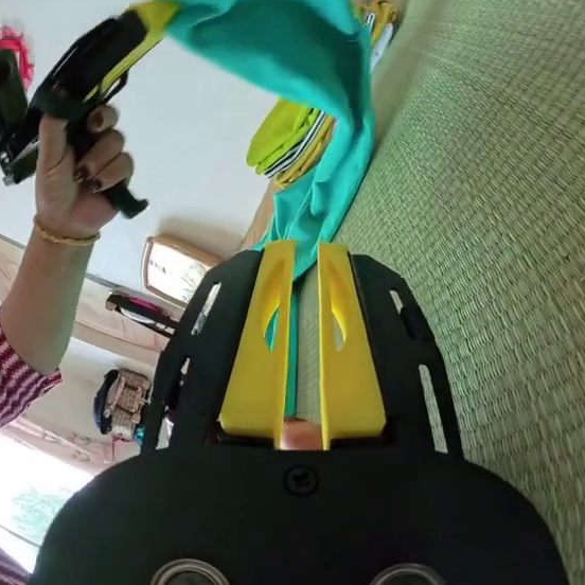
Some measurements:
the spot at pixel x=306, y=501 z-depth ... 1.8 inches.
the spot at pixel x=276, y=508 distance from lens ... 1.8 inches.
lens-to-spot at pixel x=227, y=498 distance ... 1.8 inches.
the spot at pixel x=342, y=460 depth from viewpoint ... 2.1 inches.
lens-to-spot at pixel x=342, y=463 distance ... 2.0 inches.
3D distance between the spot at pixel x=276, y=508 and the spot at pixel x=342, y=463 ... 0.6 inches.
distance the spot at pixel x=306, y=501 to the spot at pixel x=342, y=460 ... 0.4 inches.
